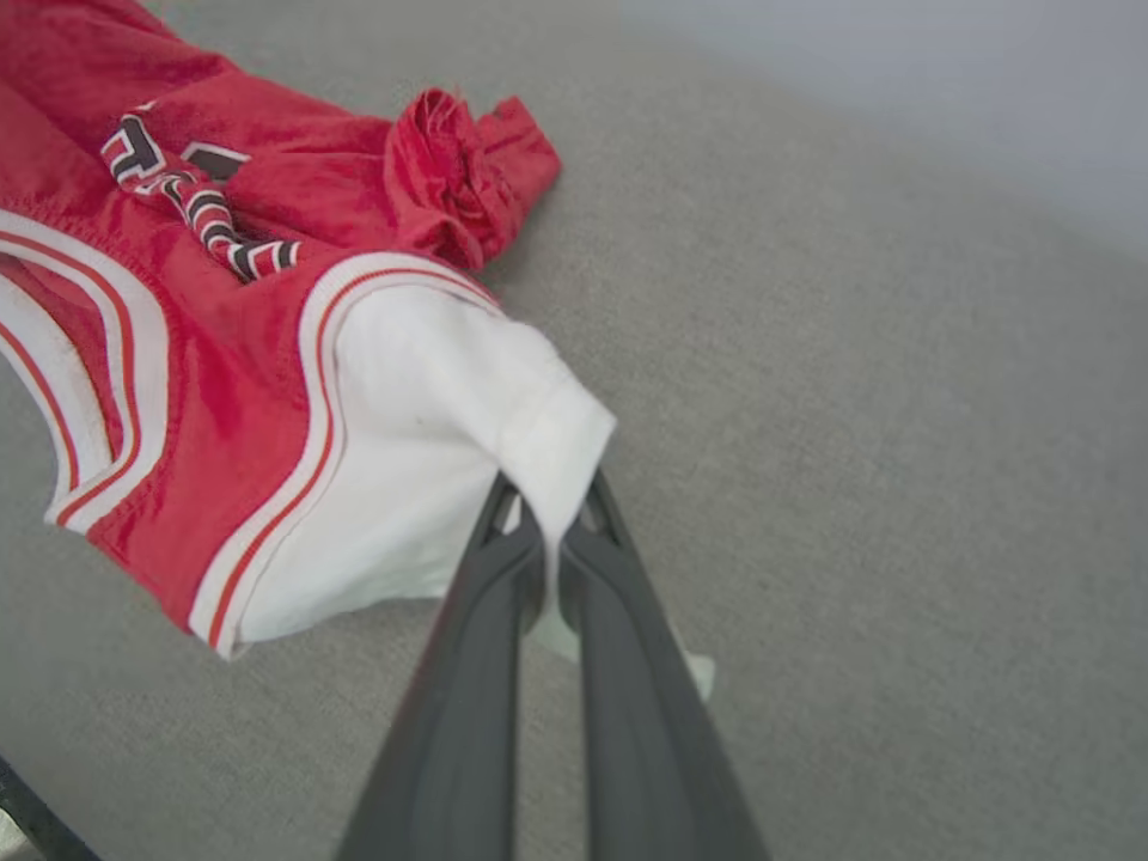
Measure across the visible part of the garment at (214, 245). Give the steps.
Real span ≈ 21.5 cm
Endpoints: (6, 357), (467, 111)
Span in pixels = √((467 − 6)² + (357 − 111)²) = 523 px
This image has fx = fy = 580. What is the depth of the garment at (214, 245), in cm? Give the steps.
Distance from the camera = focal length × real span / span in pixels = 580 × 21.5 / 523 = 23.8 cm
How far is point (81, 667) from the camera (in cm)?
23.6
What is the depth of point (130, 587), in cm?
24.5
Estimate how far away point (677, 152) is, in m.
0.32
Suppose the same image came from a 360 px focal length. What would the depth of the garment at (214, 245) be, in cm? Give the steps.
Distance from the camera = focal length × real span / span in pixels = 360 × 21.5 / 523 = 14.8 cm
